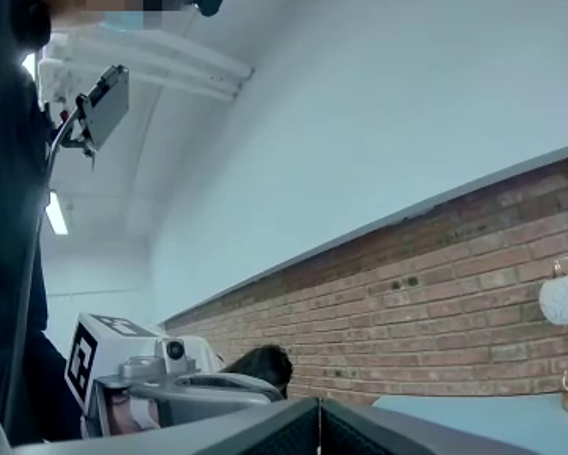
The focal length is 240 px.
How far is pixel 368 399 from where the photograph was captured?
79.8 centimetres

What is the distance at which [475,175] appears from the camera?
527 millimetres

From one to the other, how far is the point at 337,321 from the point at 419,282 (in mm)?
434

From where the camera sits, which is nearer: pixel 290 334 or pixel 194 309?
pixel 290 334

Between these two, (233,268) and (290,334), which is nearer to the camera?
(290,334)

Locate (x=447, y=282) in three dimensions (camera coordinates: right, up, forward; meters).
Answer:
(0.540, -0.163, 0.653)

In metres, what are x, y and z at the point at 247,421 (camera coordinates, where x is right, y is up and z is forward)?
(-0.016, -0.070, 0.070)

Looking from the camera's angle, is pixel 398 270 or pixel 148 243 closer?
pixel 398 270

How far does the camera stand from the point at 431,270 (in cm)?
70.5

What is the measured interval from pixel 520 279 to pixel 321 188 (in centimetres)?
78.2

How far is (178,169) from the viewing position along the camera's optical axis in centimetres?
274.6

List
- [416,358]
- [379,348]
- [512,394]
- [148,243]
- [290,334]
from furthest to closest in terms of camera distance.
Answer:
[148,243] > [290,334] > [379,348] > [416,358] > [512,394]

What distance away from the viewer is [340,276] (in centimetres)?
101.8

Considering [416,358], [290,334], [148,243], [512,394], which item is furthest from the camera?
[148,243]

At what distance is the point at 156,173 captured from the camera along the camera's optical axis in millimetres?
2884

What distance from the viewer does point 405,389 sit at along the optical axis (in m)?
0.69

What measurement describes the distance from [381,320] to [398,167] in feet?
1.89

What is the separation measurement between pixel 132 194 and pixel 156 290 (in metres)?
1.52

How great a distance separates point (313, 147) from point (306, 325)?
0.87 meters

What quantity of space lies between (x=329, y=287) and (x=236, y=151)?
1091mm

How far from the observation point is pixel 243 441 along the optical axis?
0.06 metres

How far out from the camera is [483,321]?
21.01 inches

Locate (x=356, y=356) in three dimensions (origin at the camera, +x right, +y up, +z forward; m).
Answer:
(0.309, -0.558, 0.892)
